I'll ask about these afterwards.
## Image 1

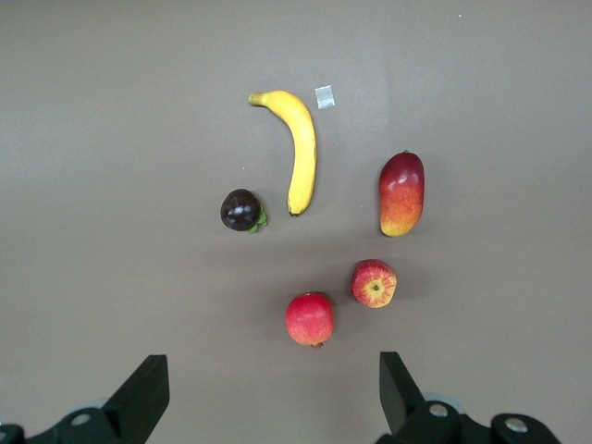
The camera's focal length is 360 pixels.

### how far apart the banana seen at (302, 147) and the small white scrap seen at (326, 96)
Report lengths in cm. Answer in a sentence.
From the banana seen at (302, 147) to the small white scrap seen at (326, 96) it is 8.9 cm.

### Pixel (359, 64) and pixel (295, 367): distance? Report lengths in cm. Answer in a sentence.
A string stretched from pixel (359, 64) to pixel (295, 367) would measure 49.5 cm.

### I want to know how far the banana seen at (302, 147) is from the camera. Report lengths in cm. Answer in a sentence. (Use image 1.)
The distance between the camera and the banana seen at (302, 147) comes out to 51.1 cm.

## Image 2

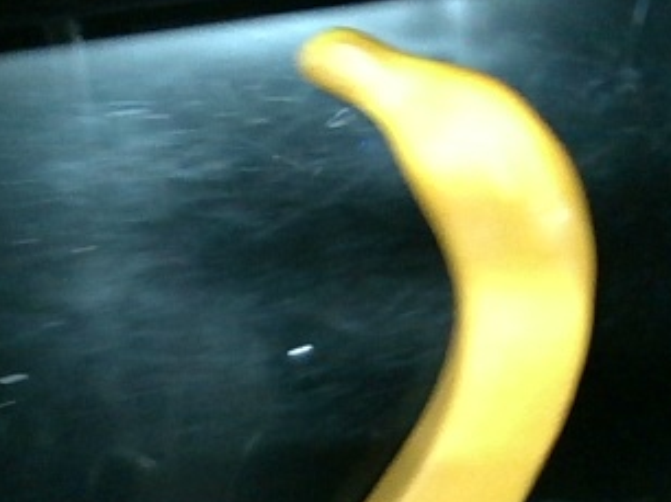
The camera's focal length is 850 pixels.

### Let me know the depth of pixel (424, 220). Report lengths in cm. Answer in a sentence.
Pixel (424, 220) is at a depth of 25.3 cm.

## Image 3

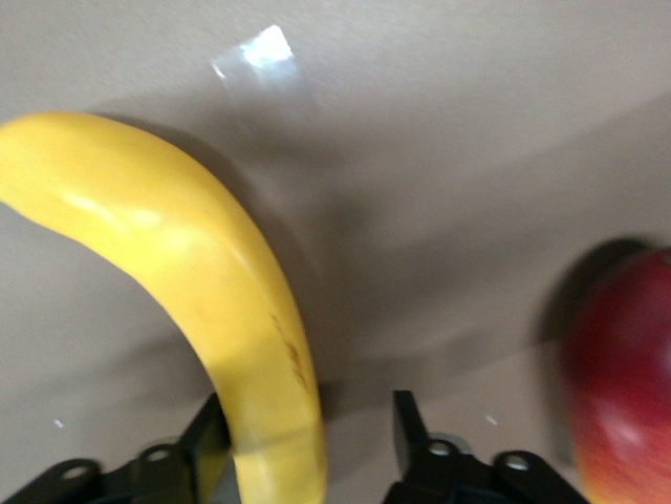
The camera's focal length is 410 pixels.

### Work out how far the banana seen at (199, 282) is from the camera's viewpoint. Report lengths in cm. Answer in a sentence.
The banana seen at (199, 282) is at a depth of 11.8 cm.

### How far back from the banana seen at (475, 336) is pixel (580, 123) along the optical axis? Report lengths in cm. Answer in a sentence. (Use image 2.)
Pixel (580, 123) is more remote from the camera than the banana seen at (475, 336) by 5.0 cm.

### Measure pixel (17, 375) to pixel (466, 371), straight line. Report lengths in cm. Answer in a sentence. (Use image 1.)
The actual distance between pixel (17, 375) and pixel (466, 371) is close to 80.5 cm.

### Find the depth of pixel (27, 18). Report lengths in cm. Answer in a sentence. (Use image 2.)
The distance between the lens and pixel (27, 18) is 24.3 cm.

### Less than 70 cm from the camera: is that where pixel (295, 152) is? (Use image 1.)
yes

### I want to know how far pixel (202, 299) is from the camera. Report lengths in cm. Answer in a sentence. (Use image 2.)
Measured from the camera, pixel (202, 299) is 26.1 cm away.

